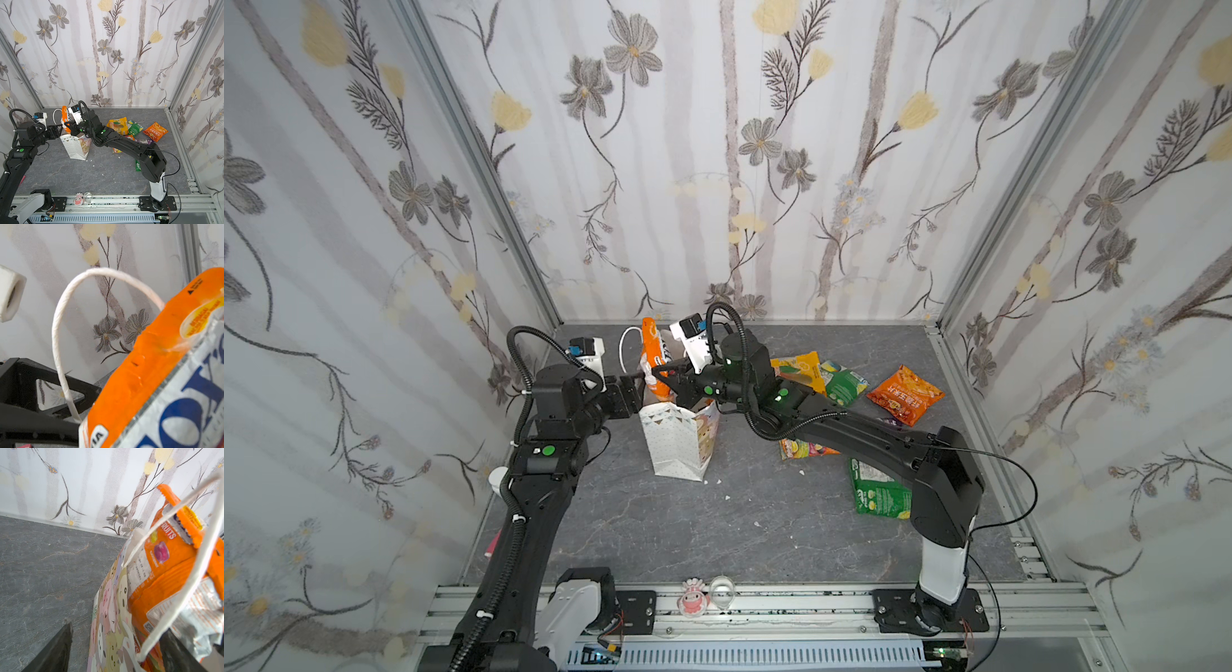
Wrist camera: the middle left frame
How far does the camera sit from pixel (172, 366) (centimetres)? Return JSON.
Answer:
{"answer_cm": 8.1}
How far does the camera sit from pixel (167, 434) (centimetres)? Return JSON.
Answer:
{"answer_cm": 6.7}
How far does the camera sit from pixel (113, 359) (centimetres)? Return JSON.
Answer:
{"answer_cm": 63.3}
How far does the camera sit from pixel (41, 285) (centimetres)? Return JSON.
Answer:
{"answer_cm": 46.2}
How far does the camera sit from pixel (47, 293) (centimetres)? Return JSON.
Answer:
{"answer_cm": 47.3}
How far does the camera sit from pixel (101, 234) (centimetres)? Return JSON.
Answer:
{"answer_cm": 48.6}
